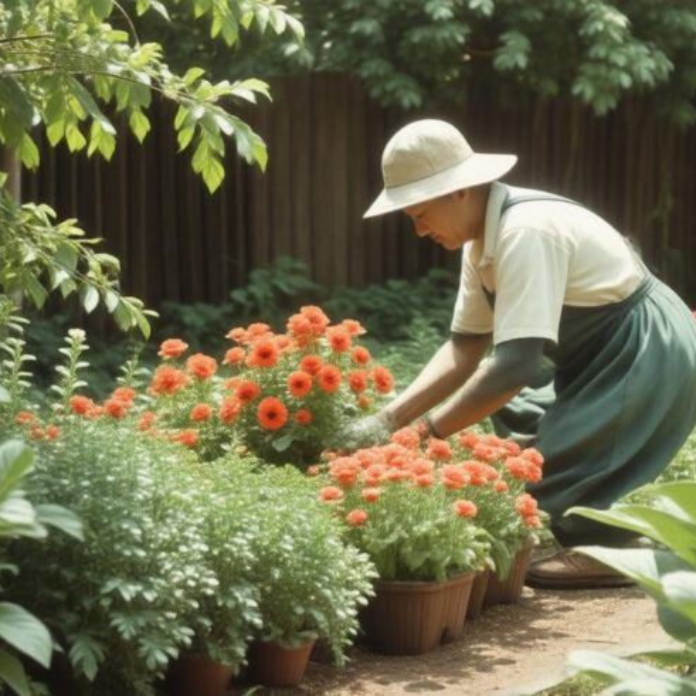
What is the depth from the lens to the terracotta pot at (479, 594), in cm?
519.9
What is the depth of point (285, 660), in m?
4.352
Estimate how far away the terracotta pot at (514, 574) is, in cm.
541.8
